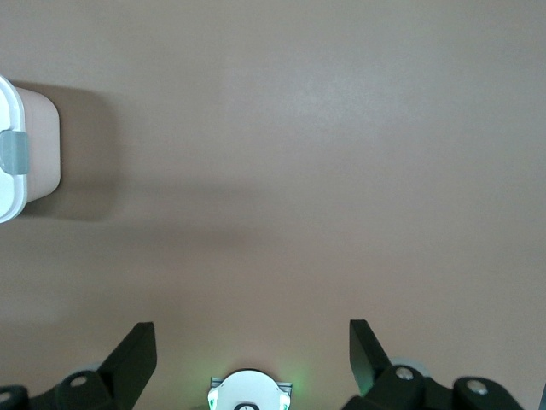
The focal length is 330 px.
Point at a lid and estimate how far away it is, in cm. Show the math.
Position in the image: (14, 138)
Endpoints: (14, 88), (14, 217)
Span in pixels = 217 − 88 = 129 px
True span ≈ 19.8 cm
Distance = focal length × true span ÷ span in pixels = 330 × 19.8 ÷ 129 = 50.7 cm
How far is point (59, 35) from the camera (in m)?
0.596
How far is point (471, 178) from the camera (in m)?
0.653
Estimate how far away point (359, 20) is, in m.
0.591
